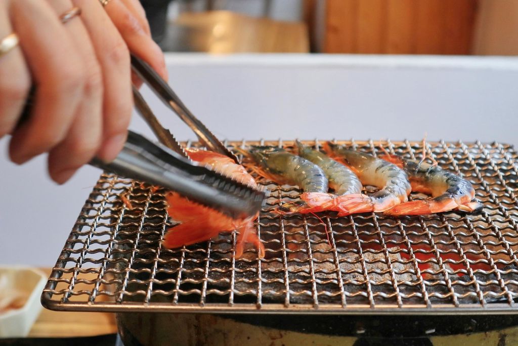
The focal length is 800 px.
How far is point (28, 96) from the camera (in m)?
0.398
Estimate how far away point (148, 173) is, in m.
0.452
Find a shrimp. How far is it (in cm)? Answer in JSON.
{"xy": [208, 216], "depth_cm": 53.0}
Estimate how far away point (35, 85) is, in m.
0.399
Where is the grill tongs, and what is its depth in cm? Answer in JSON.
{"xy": [178, 160], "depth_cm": 46.7}
